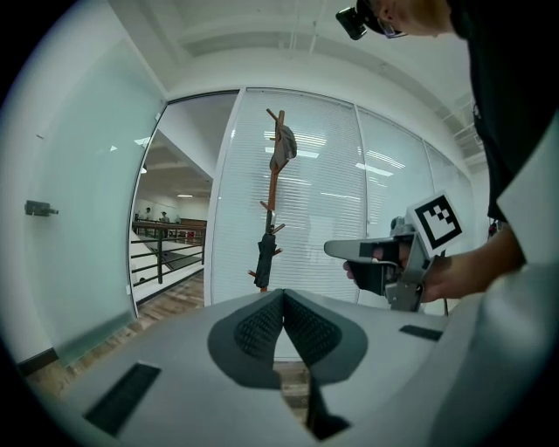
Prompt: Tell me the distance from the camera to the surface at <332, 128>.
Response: The distance from the camera to the surface at <332, 128> is 91.4 cm.

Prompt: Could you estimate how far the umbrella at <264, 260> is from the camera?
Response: In camera coordinates, the umbrella at <264, 260> has a depth of 51.3 cm.

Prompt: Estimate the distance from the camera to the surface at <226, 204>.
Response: The range from the camera to the surface at <226, 204> is 83.1 cm.

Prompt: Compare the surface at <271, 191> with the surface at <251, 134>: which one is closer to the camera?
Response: From the camera's viewpoint, the closer of the surface at <271, 191> and the surface at <251, 134> is the surface at <271, 191>.

